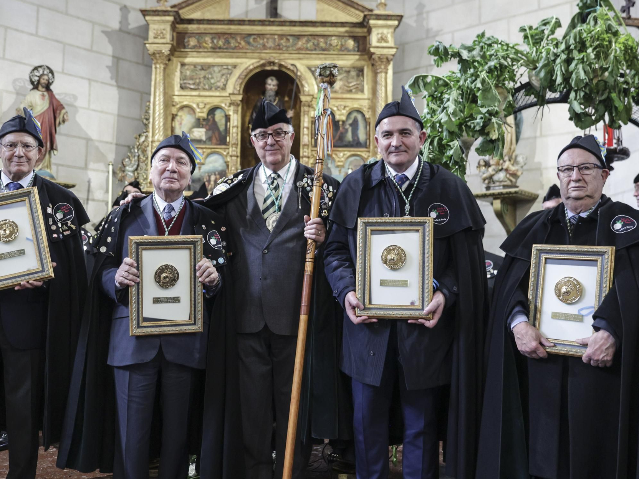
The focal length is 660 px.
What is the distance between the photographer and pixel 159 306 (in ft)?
10.2

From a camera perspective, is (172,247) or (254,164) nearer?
(172,247)

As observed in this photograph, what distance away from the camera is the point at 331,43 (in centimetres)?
897

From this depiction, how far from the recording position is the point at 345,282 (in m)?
3.03

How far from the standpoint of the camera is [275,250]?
335 cm

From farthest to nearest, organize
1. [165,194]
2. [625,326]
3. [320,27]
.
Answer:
1. [320,27]
2. [165,194]
3. [625,326]

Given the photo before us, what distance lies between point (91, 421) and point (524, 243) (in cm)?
225

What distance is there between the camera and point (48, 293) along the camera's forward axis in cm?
333

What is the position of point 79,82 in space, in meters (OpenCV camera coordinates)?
(-3.40, -2.23, 9.30)

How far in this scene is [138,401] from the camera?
122 inches

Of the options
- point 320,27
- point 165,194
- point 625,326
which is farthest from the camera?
point 320,27

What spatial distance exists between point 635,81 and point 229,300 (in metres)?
2.67

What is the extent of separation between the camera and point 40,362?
3291mm

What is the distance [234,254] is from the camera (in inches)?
135

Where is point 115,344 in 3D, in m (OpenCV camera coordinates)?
(-0.98, 0.50, 3.15)

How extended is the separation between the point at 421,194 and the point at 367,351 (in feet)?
2.57

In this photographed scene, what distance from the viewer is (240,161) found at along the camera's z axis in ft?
29.5

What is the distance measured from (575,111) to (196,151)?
215cm

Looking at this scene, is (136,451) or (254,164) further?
(254,164)

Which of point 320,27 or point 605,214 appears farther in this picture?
point 320,27

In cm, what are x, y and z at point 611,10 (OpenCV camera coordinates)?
(178, -139, 404)

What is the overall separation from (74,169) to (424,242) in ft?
24.3

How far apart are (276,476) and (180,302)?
1.00m
